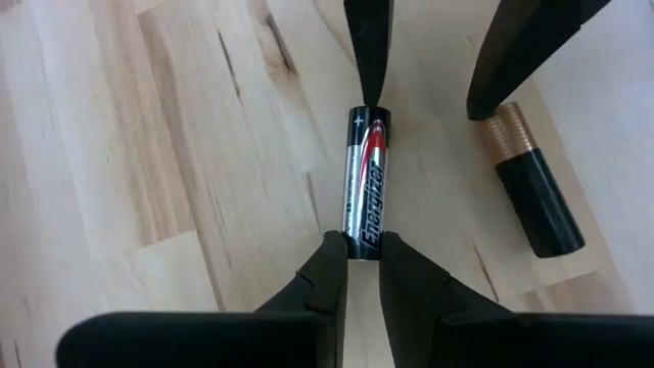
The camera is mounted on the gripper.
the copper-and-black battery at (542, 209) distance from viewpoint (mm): 99
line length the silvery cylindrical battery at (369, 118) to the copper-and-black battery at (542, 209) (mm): 59
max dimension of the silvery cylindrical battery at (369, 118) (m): 0.048
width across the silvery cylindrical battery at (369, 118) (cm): 1.2
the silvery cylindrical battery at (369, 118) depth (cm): 10.5
